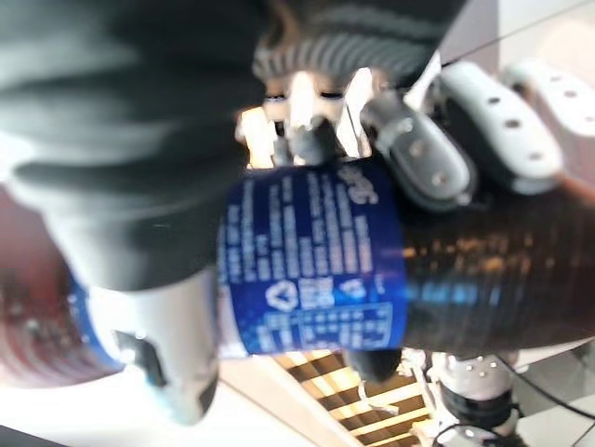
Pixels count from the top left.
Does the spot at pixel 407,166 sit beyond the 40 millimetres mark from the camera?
yes
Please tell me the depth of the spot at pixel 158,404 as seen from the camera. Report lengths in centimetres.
7.7 centimetres
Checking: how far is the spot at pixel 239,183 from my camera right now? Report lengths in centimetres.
8.4 centimetres
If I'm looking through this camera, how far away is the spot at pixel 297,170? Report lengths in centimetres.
8.9 centimetres
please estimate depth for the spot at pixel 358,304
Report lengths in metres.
0.078 metres
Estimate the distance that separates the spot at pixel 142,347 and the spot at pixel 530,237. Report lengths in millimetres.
96 millimetres
